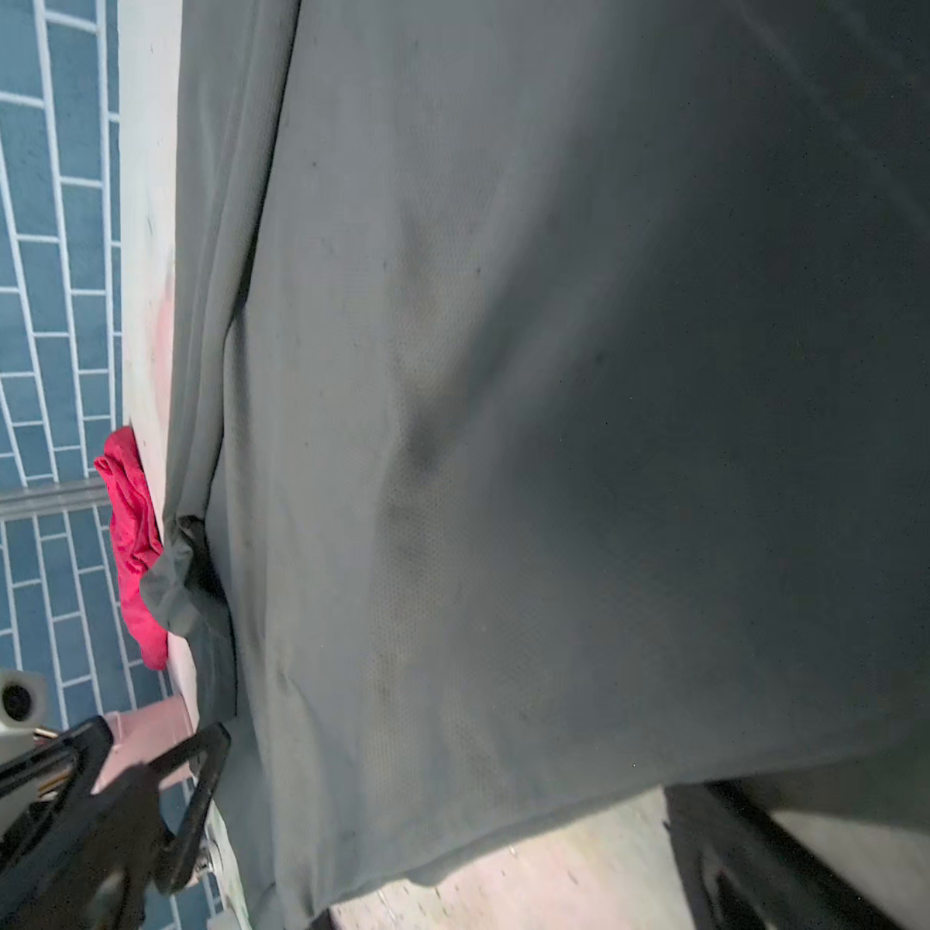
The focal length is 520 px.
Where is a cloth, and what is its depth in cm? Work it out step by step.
Pixel: (132, 514)
Edges: (115, 431), (158, 669)
Size in pixels = √((158 − 115)² + (669 − 431)²) = 242 px
True size ≈ 29.6 cm
Distance from the camera = focal length × true size / size in pixels = 520 × 29.6 / 242 = 63.6 cm
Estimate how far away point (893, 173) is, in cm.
6.1
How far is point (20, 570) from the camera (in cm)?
76.9
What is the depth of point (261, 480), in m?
0.25
